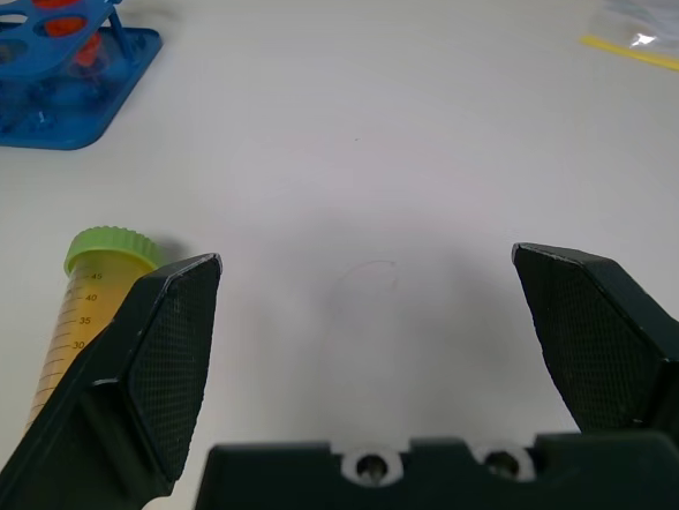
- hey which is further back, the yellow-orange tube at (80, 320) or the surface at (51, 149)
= surface at (51, 149)
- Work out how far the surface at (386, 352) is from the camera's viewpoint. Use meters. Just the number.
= 0.164
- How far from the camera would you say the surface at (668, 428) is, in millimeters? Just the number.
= 63
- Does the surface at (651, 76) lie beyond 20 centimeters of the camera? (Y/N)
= Y.
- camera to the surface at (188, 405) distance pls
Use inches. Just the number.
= 3.1
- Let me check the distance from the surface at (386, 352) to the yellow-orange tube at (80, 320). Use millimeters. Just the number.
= 109
